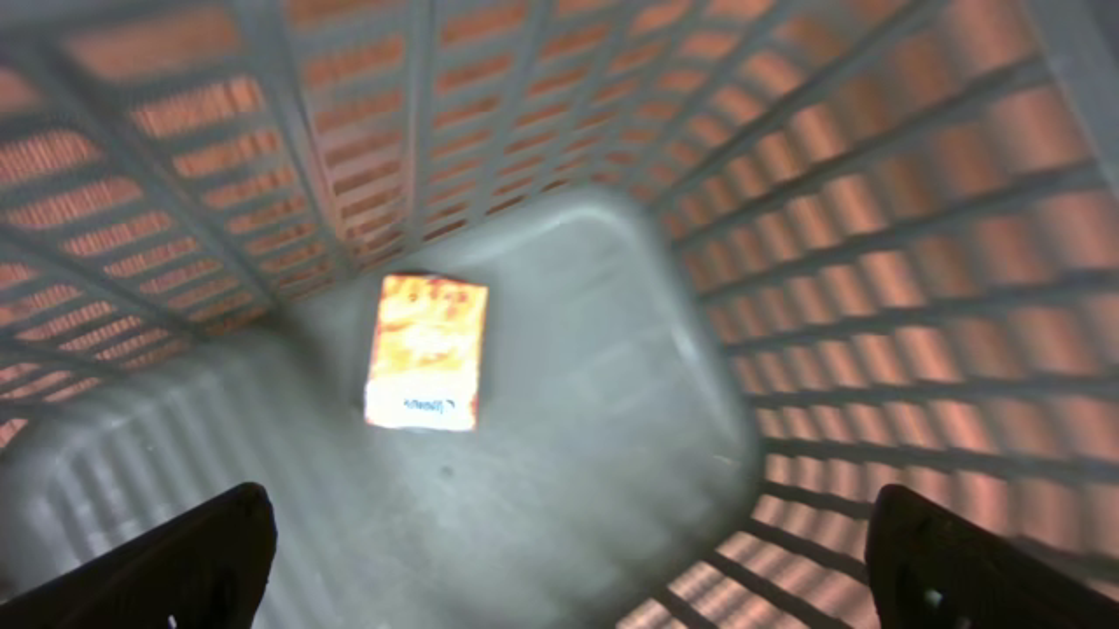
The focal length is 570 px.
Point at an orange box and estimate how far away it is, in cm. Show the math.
Location: (425, 367)
Endpoints: (372, 348), (479, 357)
Size in pixels = √((479 − 372)² + (357 − 348)²) = 107 px
True size ≈ 5.2 cm
Depth = focal length × true size ÷ size in pixels = 570 × 5.2 ÷ 107 = 27.7 cm
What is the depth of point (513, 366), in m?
0.32
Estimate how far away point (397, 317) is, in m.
0.28
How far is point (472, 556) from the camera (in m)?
0.30
